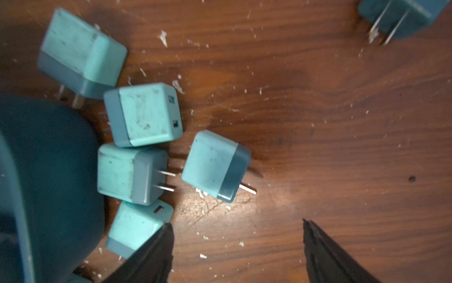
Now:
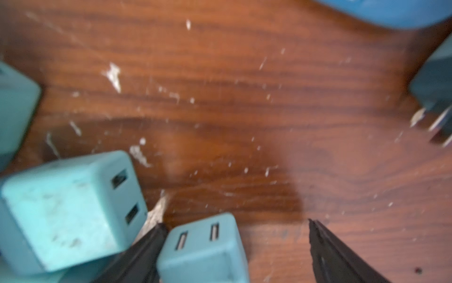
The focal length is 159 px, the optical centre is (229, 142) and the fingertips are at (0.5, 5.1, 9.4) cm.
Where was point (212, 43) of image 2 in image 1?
[217, 8]
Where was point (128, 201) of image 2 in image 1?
[174, 115]
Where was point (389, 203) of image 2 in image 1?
[366, 111]
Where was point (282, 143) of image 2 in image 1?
[269, 68]
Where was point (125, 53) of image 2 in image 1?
[169, 23]
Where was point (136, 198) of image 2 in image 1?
[177, 115]
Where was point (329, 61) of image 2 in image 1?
[294, 5]
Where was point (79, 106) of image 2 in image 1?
[145, 58]
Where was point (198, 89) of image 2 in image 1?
[210, 38]
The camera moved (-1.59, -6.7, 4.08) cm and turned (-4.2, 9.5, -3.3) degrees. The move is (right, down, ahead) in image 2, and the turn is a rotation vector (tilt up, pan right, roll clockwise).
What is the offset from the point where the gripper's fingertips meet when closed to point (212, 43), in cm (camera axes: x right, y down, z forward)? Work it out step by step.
Match in image 1: (217, 8)
Lens distortion: small, but non-square pixels can throw off triangulation
Estimated depth: about 7.7 cm
Right of the camera: about -0.8 cm
Down from the camera: about -4.5 cm
Offset = (right, down, depth) - fingertips = (-0.8, -4.5, 7.7) - (0.5, 5.1, 9.4) = (-1.3, -9.6, -1.7) cm
Between the fingers? no
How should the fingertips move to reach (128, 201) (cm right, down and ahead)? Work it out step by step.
Match in image 1: (174, 115)
Lens distortion: small
Without the rotation = (174, 115) rotated by (4.2, -9.5, 3.3) degrees = (143, 96)
Parallax in y = 96 - 201 = -105 px
Pixels from centre = 96 - 142 = -46 px
Depth = (focal length * move down - pixels from centre * move ahead) / parallax = (159 * (-6.7) - (-46) * 4.08) / (-105) = (-1065.3 - (-187.68)) / (-105) = -877.62 / (-105) = 8.4 cm
Right of the camera: about -5.4 cm
Down from the camera: about 2.9 cm
Offset = (right, down, depth) - fingertips = (-5.4, 2.9, 8.4) - (0.5, 5.1, 9.4) = (-5.9, -2.2, -1.0) cm
Between the fingers? no
